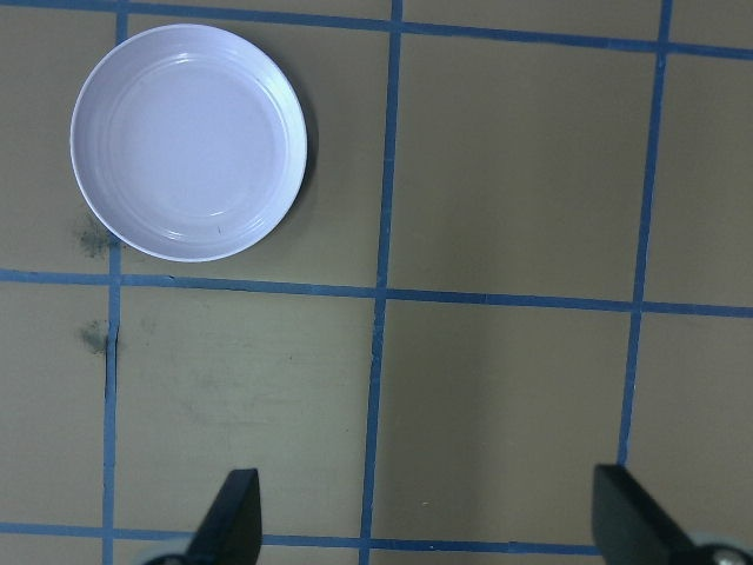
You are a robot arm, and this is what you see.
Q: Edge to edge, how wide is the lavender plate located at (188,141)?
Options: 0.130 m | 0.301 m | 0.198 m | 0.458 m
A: 0.198 m
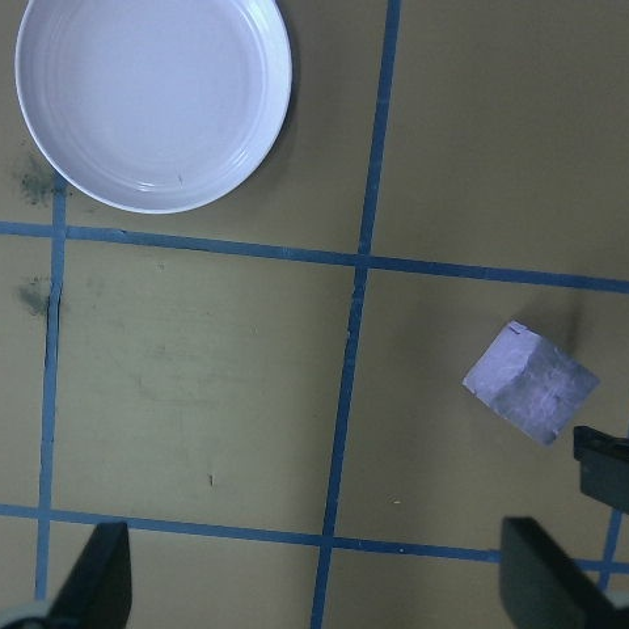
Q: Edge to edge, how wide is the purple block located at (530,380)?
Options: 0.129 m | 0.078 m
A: 0.078 m
